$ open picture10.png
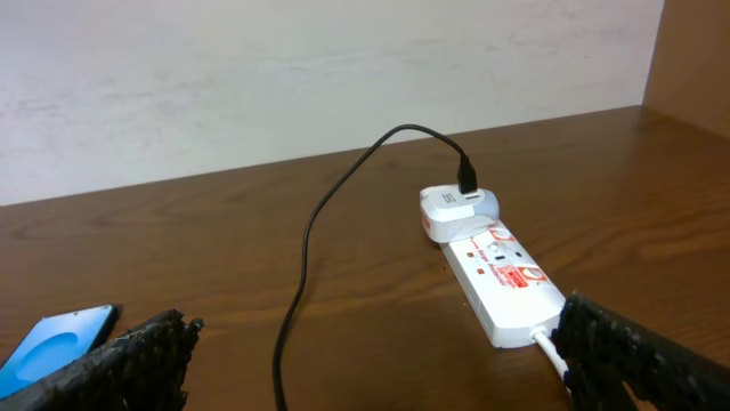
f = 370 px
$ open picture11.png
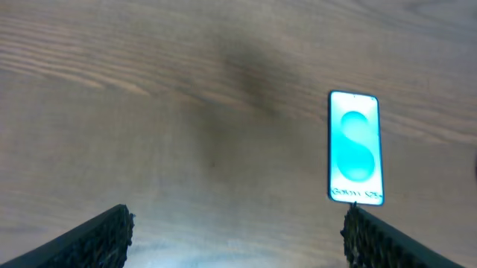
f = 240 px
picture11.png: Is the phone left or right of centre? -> Right.
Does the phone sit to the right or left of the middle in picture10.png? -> Left.
